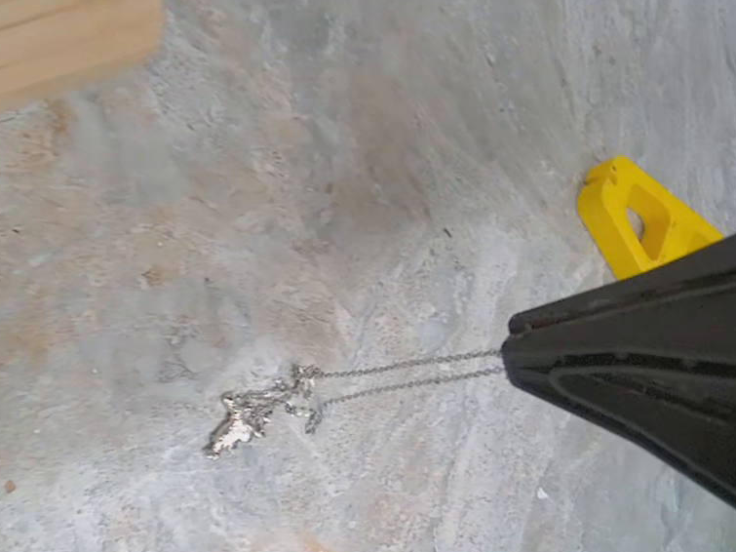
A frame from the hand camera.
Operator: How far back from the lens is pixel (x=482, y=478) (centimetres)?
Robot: about 30.4cm
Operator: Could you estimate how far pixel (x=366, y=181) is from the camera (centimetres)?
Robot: about 30.4cm
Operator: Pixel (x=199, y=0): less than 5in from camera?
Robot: no
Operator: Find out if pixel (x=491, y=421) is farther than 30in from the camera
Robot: no
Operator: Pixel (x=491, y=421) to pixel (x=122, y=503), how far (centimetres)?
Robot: about 17.8cm
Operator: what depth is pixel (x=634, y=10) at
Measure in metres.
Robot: about 0.468m
